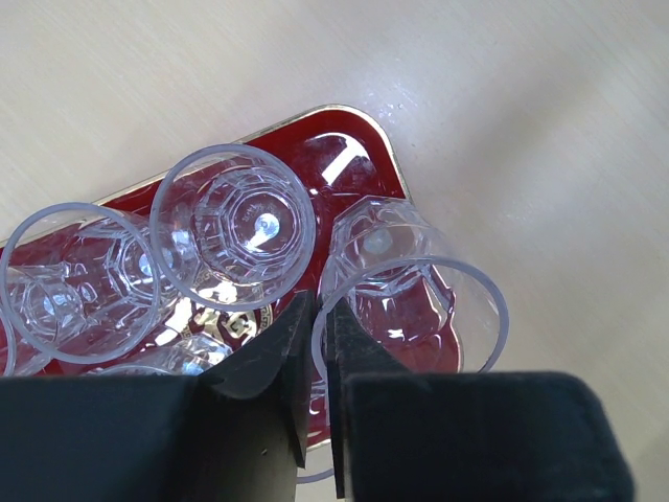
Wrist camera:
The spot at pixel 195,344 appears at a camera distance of 9.1 inches.
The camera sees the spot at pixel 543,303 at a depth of 9.1 inches.
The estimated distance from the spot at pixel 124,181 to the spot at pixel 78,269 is 2.1 inches.
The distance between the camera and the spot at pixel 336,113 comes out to 8.1 inches.
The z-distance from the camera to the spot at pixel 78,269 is 8.4 inches.
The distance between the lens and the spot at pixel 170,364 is 9.0 inches.
